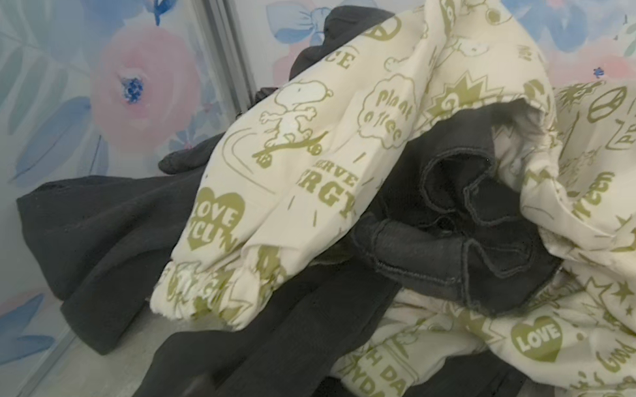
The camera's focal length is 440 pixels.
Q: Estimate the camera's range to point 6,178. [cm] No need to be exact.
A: 39 centimetres
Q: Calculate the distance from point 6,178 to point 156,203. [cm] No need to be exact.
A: 15 centimetres
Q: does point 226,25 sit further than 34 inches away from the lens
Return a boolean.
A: False
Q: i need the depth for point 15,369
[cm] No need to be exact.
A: 42 centimetres
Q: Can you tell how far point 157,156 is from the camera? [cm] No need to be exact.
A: 53 centimetres
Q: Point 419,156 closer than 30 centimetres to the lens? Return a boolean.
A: True
